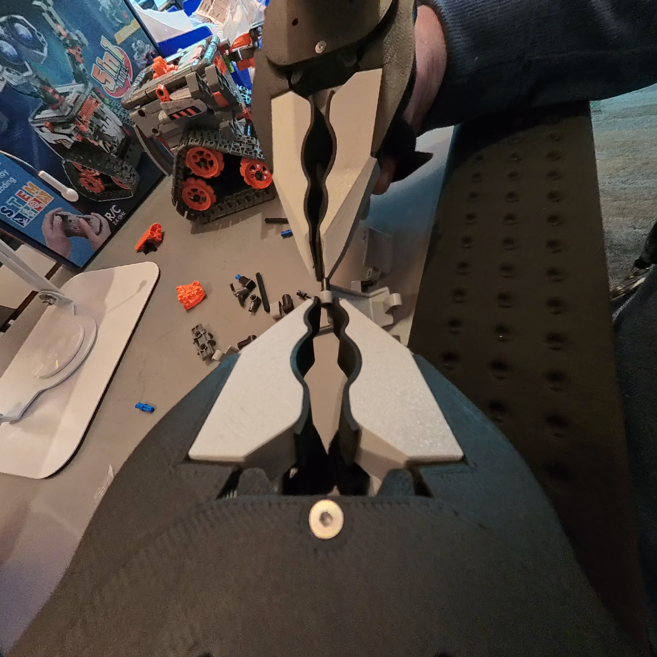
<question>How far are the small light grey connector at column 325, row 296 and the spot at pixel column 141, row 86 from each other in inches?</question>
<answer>Around 13.2 in.</answer>
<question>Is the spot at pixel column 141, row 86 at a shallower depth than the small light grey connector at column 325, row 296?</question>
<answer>No.</answer>
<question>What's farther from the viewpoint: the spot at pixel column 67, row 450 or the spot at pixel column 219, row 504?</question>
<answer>The spot at pixel column 67, row 450.</answer>
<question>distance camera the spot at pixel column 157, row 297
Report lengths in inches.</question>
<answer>Around 11.6 in.</answer>
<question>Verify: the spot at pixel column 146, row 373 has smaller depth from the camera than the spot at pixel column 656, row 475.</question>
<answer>No.</answer>
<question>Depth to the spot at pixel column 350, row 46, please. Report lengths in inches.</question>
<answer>Around 5.2 in.</answer>
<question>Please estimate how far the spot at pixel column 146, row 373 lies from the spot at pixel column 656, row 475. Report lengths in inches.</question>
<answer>Around 12.8 in.</answer>
